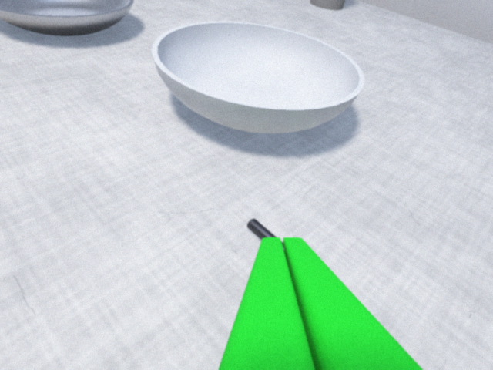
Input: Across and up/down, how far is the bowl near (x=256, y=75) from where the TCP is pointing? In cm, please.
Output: 0.9 left, then 7.3 up
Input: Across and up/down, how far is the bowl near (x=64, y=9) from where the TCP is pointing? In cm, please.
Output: 18.9 left, then 13.8 up
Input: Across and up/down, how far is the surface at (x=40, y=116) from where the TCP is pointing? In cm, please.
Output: 13.0 left, then 4.5 up
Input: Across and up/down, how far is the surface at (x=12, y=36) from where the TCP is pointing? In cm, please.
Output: 20.1 left, then 10.4 up
